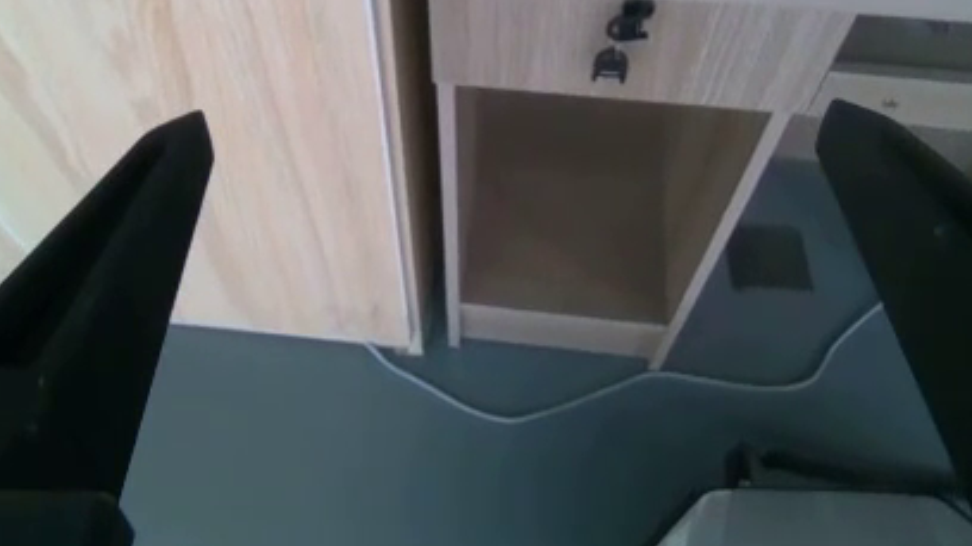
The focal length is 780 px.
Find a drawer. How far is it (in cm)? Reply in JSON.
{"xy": [727, 56], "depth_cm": 57.5}
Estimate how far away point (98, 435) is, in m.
0.09
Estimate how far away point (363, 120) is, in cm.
65.7
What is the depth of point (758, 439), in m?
1.02
